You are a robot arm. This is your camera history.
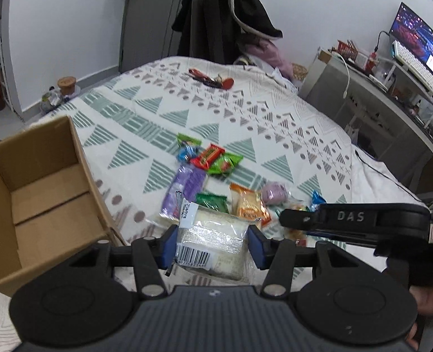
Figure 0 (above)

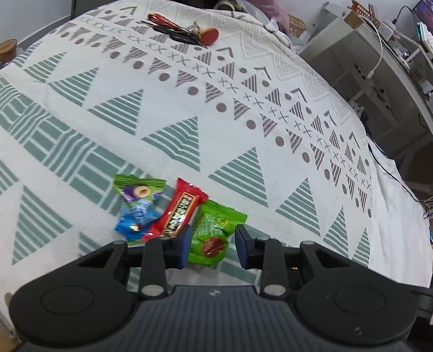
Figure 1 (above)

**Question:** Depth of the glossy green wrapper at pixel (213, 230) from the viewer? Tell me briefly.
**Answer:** Maybe 172 millimeters.

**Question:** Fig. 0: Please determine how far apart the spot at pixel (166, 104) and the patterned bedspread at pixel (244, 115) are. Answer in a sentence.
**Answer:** My estimate is 198 millimeters.

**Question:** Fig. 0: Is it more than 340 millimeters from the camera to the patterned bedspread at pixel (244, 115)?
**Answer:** Yes.

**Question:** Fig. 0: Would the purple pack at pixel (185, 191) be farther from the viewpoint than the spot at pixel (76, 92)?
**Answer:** No.

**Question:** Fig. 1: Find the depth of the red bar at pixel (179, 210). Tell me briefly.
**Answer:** 176 millimeters, roughly.

